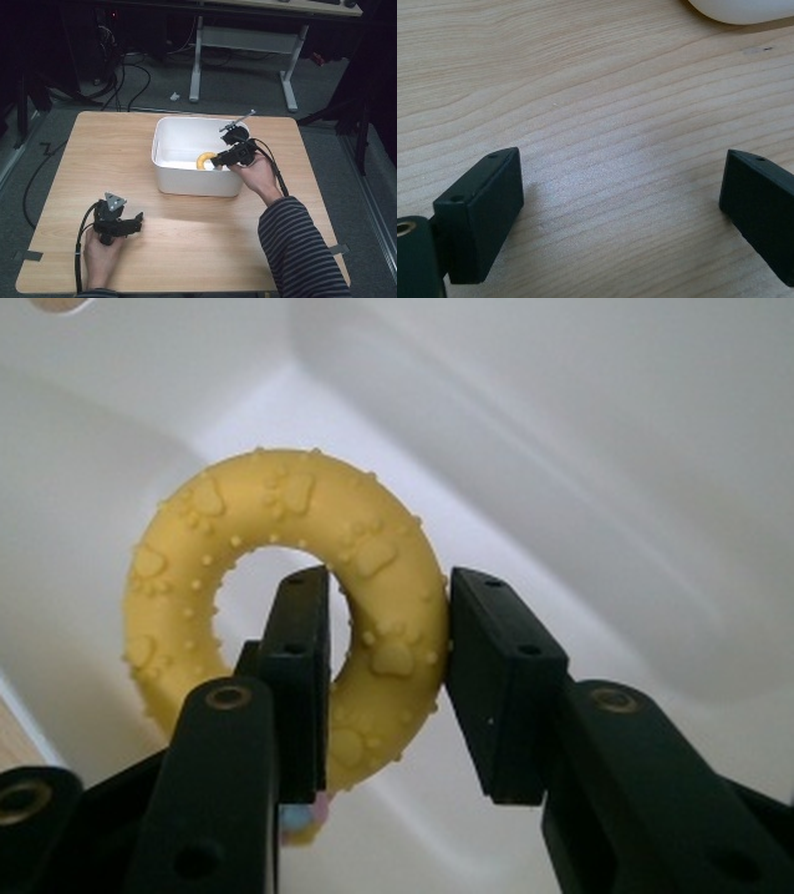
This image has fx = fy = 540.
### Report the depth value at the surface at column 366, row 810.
21.1 centimeters.

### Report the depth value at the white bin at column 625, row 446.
21.4 centimeters.

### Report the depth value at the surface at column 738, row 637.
21.8 centimeters.

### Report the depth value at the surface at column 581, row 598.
22.9 centimeters.

